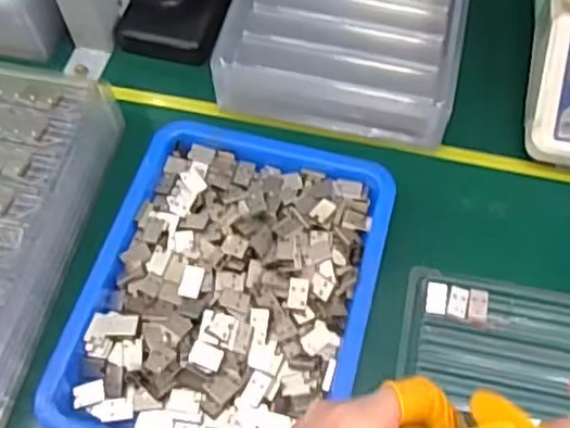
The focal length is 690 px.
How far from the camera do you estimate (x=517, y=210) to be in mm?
487

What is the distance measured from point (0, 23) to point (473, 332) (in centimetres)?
46.1

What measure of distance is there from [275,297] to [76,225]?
148 mm

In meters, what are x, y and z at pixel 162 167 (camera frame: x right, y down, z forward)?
(-0.085, -0.034, 0.484)

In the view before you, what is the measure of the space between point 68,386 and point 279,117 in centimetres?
22.7

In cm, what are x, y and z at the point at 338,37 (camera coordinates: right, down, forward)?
(4.0, -13.2, 50.2)

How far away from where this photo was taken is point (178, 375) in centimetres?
42.3

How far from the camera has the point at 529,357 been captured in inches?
17.10

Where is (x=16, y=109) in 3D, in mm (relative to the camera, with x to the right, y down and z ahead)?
(-184, -73, 475)

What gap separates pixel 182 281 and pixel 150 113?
15.5 centimetres

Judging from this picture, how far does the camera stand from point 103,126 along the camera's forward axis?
0.490 m

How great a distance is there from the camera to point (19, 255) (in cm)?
43.2

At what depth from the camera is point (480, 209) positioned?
1.600 ft

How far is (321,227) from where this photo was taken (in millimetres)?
460

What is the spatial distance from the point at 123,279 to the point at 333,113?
0.181 m

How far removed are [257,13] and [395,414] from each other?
0.312 meters

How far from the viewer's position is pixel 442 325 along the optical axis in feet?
1.458

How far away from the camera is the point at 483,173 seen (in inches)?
19.22
